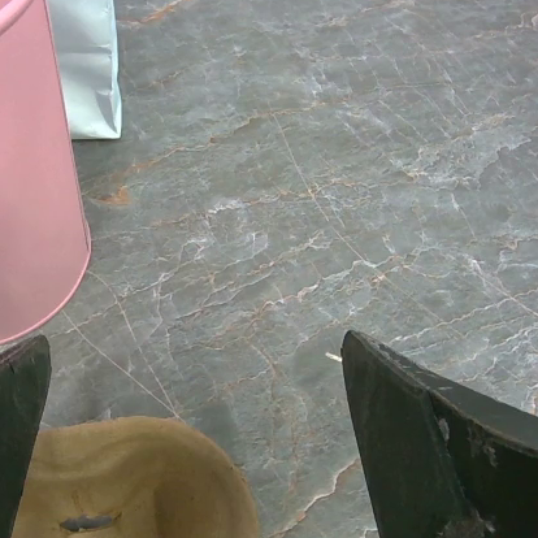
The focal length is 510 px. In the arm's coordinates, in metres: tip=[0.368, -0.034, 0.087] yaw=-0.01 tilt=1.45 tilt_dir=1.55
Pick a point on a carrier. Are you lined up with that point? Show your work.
Carrier: pixel (137, 503)
Spot straight below the gripper: (188, 427)
Error right in the picture ~ -0.019 m
Error up in the picture ~ -0.032 m
Picture right, in the arm's axes = (cos(yaw), sin(yaw)) = (cos(-0.01), sin(-0.01)) = (1.000, -0.010)
Picture up, in the arm's axes = (-sin(yaw), cos(yaw)) = (0.010, 1.000)
Move = error right * picture right + error up * picture up = -0.019 * (1.000, -0.010) + (-0.032) * (0.010, 1.000) = (-0.019, -0.032) m
New position = tip + move = (0.368, -0.034) + (-0.019, -0.032) = (0.349, -0.066) m
Length of the move = sqrt((-0.019)**2 + (-0.032)**2) = 0.037 m
Lined up (within 0.02 m)? 0.037 >= 0.02, so no
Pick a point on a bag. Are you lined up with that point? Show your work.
Bag: pixel (85, 48)
Spot straight below the gripper: (188, 427)
Error right in the picture ~ -0.053 m
Error up in the picture ~ 0.155 m
Picture right, in the arm's axes = (cos(yaw), sin(yaw)) = (cos(-0.01), sin(-0.01)) = (1.000, -0.010)
Picture up, in the arm's axes = (-sin(yaw), cos(yaw)) = (0.010, 1.000)
Move = error right * picture right + error up * picture up = -0.053 * (1.000, -0.010) + 0.155 * (0.010, 1.000) = (-0.051, 0.156) m
New position = tip + move = (0.368, -0.034) + (-0.051, 0.156) = (0.317, 0.122) m
Length of the move = sqrt((-0.051)**2 + 0.156**2) = 0.164 m
Lined up (within 0.02 m)? 0.164 >= 0.02, so no
